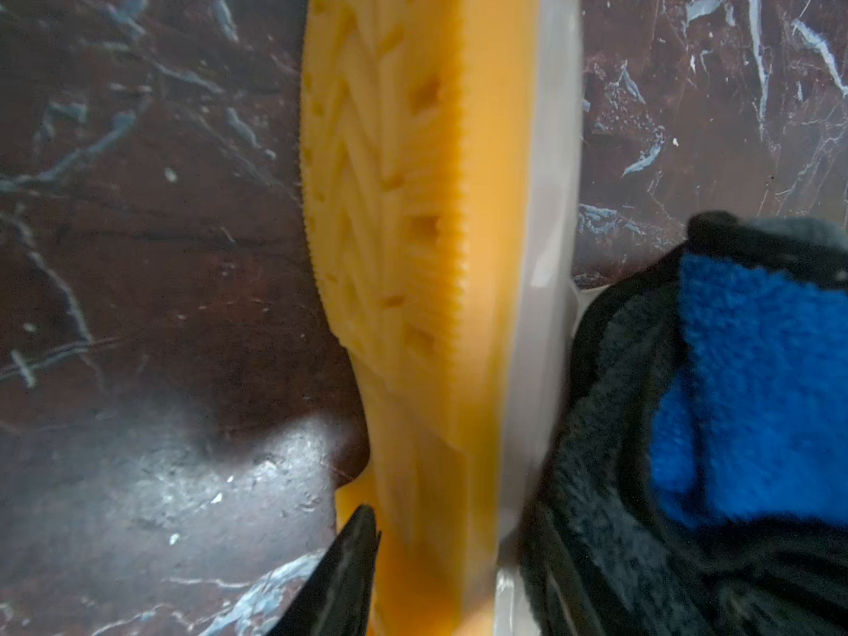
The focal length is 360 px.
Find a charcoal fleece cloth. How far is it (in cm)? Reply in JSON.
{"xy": [805, 416], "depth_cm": 6.1}
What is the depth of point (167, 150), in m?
0.097
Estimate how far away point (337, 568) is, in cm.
7.1
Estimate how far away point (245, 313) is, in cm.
11.2
